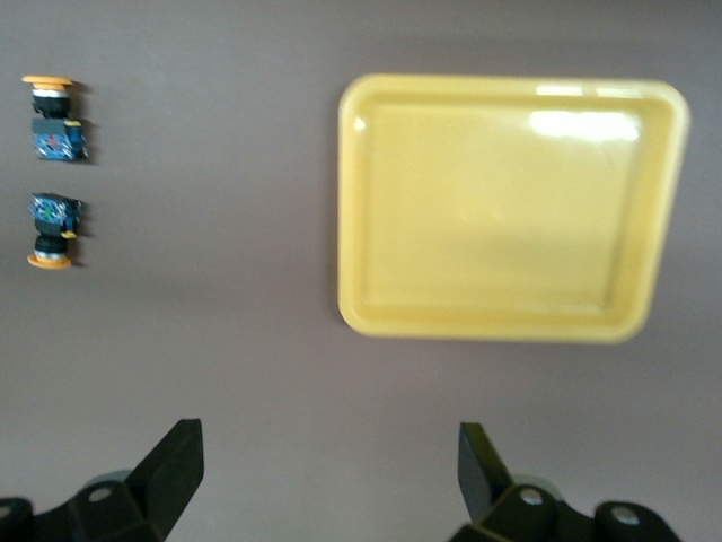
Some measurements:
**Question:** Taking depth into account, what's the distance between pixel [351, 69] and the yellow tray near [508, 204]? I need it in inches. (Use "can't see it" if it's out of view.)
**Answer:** ~8.5 inches

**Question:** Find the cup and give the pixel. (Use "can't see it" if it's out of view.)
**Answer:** can't see it

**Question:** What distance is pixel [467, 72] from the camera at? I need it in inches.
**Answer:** ~17.1 inches

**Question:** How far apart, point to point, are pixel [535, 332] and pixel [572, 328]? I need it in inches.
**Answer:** ~1.6 inches

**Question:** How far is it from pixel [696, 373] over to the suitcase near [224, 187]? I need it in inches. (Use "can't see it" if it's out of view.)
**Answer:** can't see it

